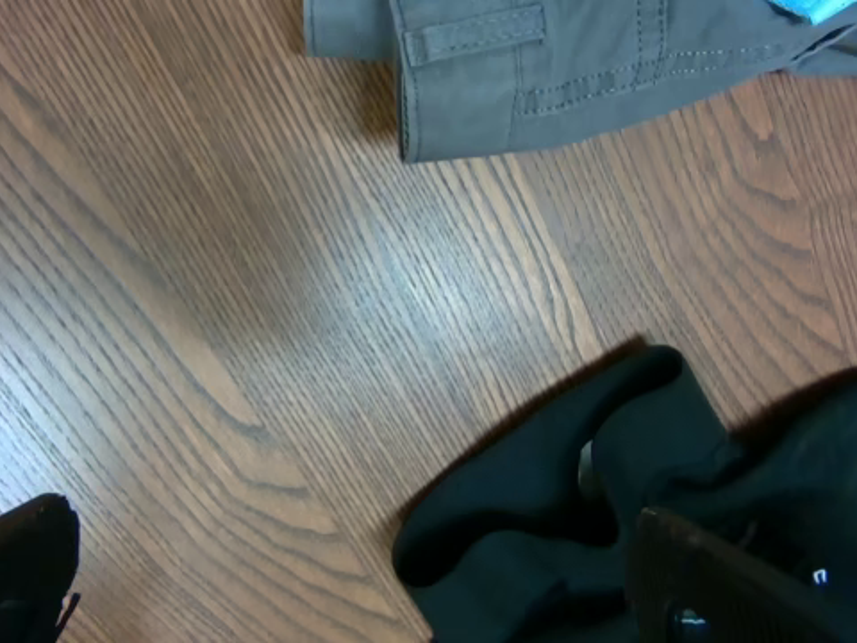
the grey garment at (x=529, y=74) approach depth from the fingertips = 13.6 cm
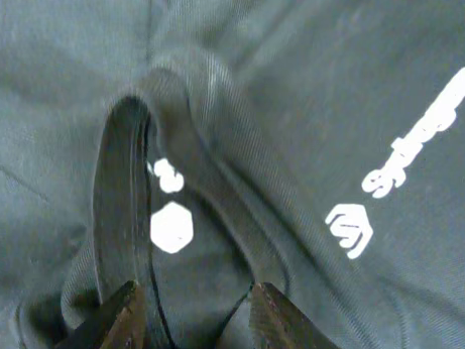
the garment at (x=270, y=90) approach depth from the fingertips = 7.6 cm
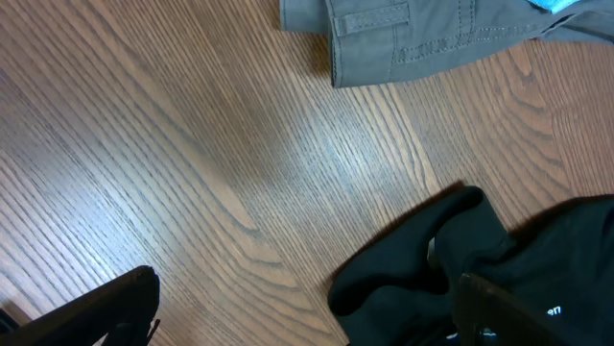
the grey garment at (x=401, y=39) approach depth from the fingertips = 13.6 cm
